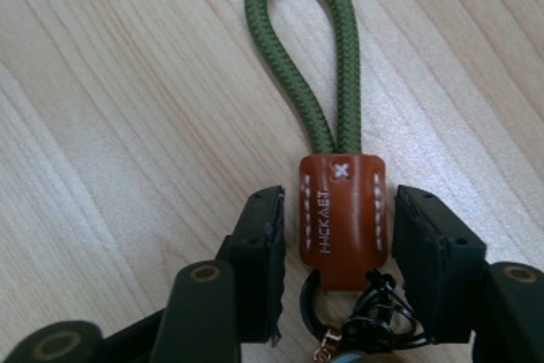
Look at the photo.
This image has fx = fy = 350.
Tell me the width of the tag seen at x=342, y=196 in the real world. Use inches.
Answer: That'd be about 1.0 in.
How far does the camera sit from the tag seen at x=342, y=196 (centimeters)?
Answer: 9.9 cm or so.
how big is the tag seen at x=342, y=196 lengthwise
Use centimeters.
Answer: It measures roughly 3.8 cm.
